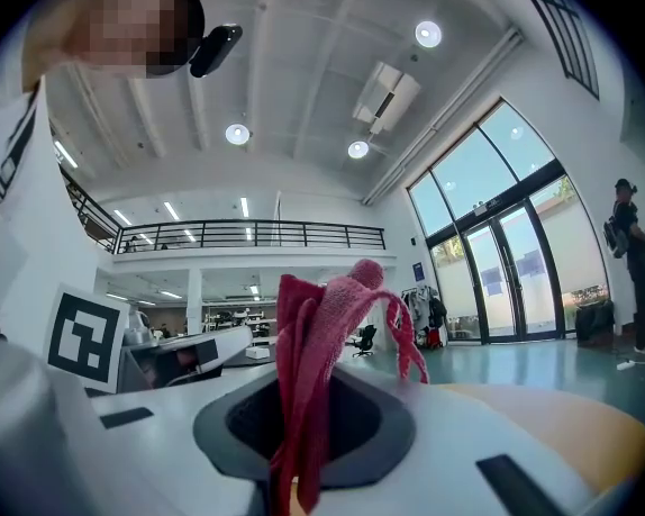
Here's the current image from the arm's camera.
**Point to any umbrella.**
Not visible.

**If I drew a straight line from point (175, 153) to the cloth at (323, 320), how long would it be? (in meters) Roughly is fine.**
6.1 m.

